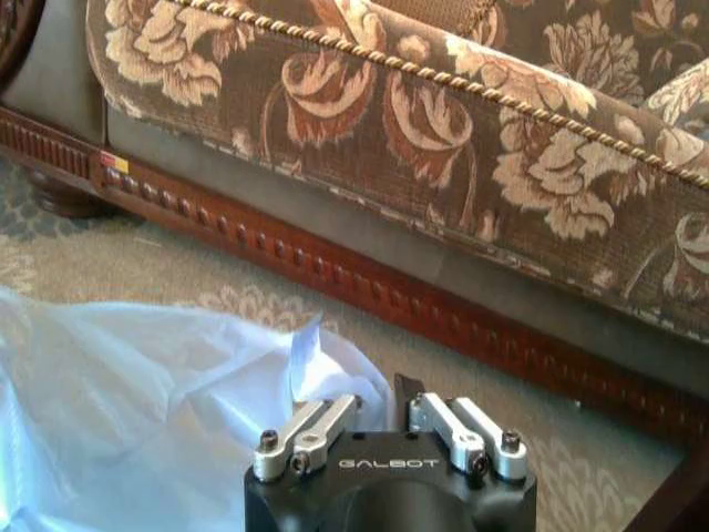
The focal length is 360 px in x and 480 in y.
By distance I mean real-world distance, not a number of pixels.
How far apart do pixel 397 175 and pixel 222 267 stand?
46.8cm

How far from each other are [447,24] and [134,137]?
966mm

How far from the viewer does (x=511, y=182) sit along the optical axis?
52.6 centimetres

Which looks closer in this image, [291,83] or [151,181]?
[291,83]

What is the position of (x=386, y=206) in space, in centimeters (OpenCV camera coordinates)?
(4.4, -7.7, 56.1)

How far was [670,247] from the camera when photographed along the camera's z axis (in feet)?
1.729

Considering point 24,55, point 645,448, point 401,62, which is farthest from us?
point 645,448

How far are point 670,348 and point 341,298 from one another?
613 millimetres

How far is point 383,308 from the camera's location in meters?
0.708

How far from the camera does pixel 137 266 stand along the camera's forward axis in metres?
0.743

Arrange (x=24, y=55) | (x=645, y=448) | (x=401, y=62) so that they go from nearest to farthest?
(x=401, y=62) < (x=24, y=55) < (x=645, y=448)

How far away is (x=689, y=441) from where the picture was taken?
0.719 meters

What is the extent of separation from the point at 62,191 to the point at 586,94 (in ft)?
3.313

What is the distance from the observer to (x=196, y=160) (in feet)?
2.216

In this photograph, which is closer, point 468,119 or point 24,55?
point 468,119

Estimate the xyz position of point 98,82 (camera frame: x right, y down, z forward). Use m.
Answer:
(-0.470, -0.257, 0.647)

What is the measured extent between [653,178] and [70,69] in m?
0.959

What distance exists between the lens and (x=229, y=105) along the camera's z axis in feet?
1.789

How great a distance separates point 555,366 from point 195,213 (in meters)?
0.743

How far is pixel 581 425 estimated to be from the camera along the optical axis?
0.787m

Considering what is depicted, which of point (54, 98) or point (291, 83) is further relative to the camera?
point (54, 98)

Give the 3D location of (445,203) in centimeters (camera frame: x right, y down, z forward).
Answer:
(13.3, -7.8, 54.3)

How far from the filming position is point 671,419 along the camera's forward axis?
71.3 cm
